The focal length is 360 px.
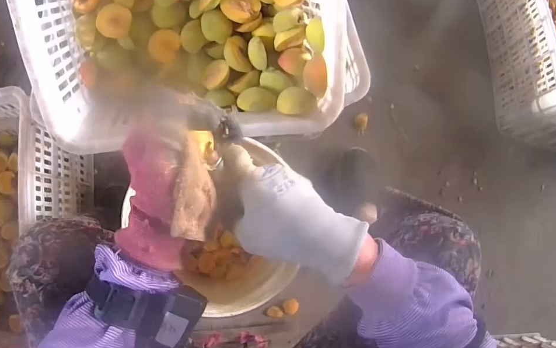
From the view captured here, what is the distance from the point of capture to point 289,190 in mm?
285

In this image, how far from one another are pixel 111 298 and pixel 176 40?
354mm

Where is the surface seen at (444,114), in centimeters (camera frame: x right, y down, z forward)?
(43.8, -14.2, 84.2)

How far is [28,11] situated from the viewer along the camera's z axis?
0.298 m

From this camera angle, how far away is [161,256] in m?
0.270

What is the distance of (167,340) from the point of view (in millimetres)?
269

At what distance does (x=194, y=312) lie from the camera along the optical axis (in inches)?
11.00

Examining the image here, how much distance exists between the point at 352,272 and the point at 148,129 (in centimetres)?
19.1

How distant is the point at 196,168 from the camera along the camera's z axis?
0.267 m

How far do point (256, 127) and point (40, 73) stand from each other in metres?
0.257

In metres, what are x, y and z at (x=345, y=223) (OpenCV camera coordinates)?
(0.055, 0.038, 0.280)

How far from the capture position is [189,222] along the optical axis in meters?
0.264

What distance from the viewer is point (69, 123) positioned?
0.385 meters

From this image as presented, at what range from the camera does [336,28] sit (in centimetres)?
37.7

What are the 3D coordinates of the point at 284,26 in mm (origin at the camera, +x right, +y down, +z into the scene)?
(16, -180, 421)
